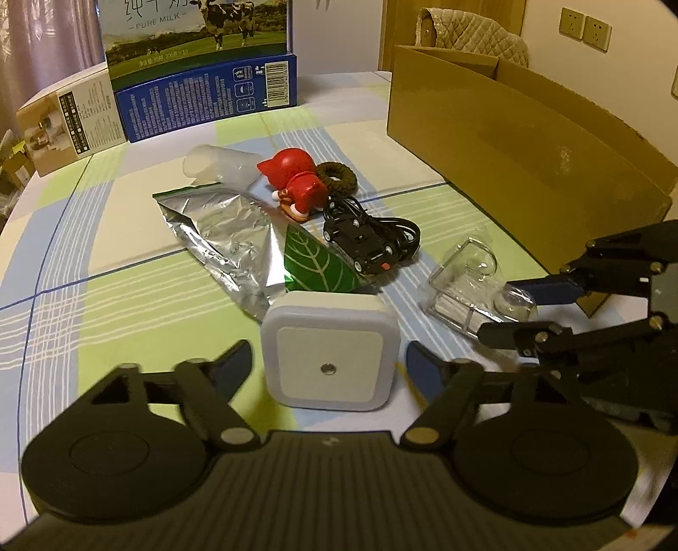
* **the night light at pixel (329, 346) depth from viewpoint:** 14.6 cm
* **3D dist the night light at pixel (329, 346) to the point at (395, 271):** 11.3 cm
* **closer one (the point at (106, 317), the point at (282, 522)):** the point at (282, 522)
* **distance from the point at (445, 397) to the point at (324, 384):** 9.0 cm
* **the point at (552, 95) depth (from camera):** 31.6 cm
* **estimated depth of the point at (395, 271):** 24.1 cm
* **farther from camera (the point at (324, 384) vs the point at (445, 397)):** the point at (324, 384)
